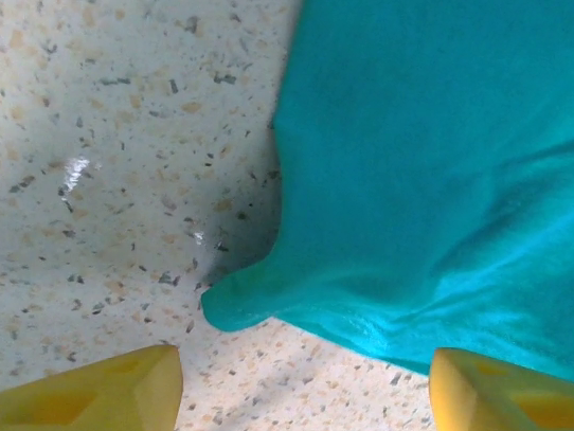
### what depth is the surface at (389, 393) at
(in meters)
about 0.15 meters

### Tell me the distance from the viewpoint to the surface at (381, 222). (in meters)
about 0.11 meters

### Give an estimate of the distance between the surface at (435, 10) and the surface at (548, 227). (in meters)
about 0.07 meters

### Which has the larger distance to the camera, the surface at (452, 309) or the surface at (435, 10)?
the surface at (452, 309)

